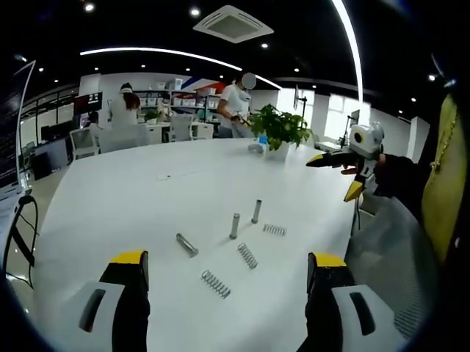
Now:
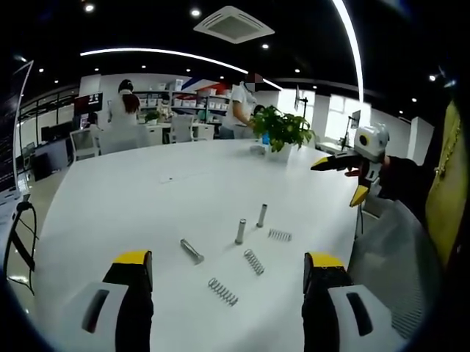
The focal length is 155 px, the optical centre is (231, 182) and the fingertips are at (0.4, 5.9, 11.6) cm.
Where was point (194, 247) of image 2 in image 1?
[190, 241]
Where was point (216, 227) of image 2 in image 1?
[211, 222]
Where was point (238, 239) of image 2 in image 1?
[232, 234]
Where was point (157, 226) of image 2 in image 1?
[154, 222]
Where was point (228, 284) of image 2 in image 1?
[221, 277]
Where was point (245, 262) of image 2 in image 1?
[239, 255]
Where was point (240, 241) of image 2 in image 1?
[234, 236]
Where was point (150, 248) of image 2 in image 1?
[147, 246]
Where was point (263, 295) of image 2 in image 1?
[256, 288]
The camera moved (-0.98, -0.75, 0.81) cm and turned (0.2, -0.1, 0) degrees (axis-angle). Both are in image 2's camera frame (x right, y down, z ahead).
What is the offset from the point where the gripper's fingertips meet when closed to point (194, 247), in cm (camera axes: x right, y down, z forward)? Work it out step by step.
Match in image 1: (190, 241)
Lens distortion: small
With the camera's turn undone = (190, 241) rotated by (-0.2, 0.1, 0) degrees = (190, 242)
Disparity in y = 242 - 247 = -5 px, too small to triangulate
Estimated depth ~ 27.2 cm
Right of the camera ~ -7.0 cm
Down from the camera ~ 12.4 cm
Offset = (right, down, depth) - fingertips = (-7.0, 12.4, 27.2) - (0.4, 5.9, 11.6) = (-7.4, 6.5, 15.6) cm
Between the fingers? no
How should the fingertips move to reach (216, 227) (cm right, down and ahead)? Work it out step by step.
Match in image 1: (211, 222)
Lens distortion: small
With the camera's turn undone = (211, 222) rotated by (-0.2, 0.1, 0) degrees = (211, 223)
Disparity in x = 211 - 216 = -5 px, too small to triangulate
Estimated depth ~ 33.2 cm
Right of the camera ~ -3.4 cm
Down from the camera ~ 10.1 cm
Offset = (right, down, depth) - fingertips = (-3.4, 10.1, 33.2) - (0.4, 5.9, 11.6) = (-3.8, 4.2, 21.6) cm
Between the fingers? no
